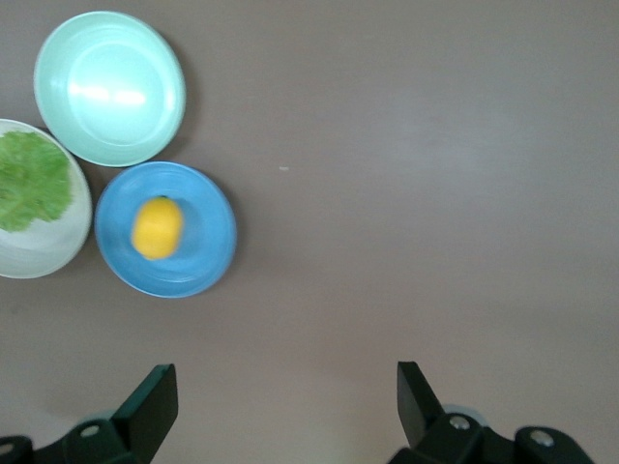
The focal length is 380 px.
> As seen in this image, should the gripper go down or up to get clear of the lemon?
down
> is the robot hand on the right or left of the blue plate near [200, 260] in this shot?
right
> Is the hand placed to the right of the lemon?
yes
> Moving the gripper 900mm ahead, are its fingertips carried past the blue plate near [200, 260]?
yes
